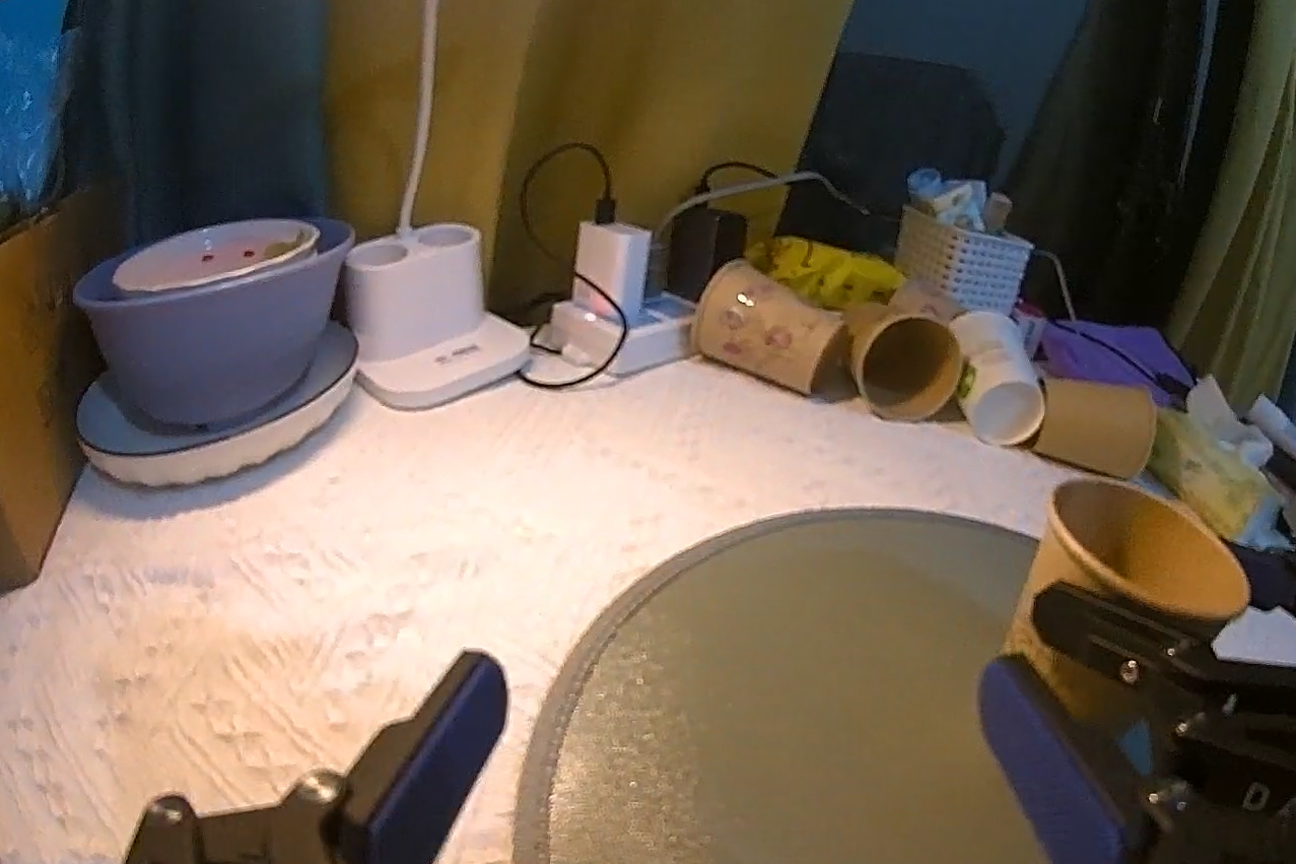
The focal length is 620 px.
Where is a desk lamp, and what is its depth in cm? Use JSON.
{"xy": [428, 337], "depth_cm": 32.5}
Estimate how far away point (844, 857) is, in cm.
14.8
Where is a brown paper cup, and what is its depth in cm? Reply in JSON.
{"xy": [1099, 428], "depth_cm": 35.4}
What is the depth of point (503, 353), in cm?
33.7
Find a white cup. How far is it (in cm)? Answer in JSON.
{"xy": [1004, 401], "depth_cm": 37.0}
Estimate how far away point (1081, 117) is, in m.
0.920
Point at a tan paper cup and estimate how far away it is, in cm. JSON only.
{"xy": [755, 328], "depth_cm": 37.4}
